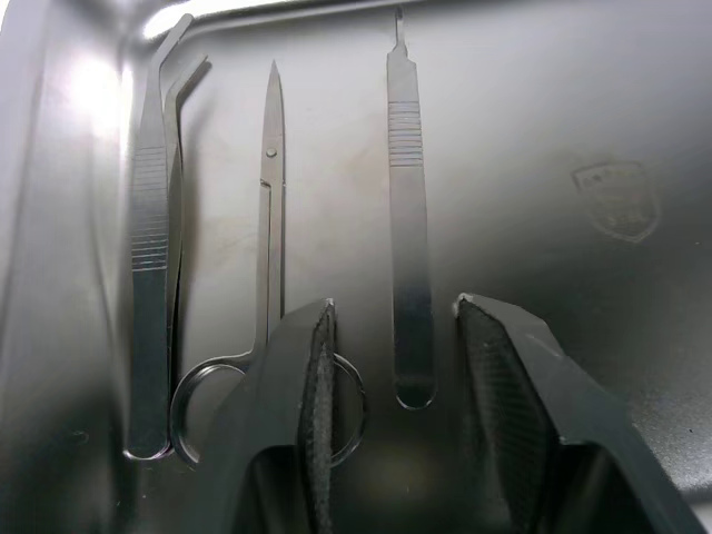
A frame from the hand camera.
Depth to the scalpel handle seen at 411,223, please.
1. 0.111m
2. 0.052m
1. 0.111m
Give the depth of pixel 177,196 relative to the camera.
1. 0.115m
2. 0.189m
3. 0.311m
1. 0.115m
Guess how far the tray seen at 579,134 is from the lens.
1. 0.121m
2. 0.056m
1. 0.121m
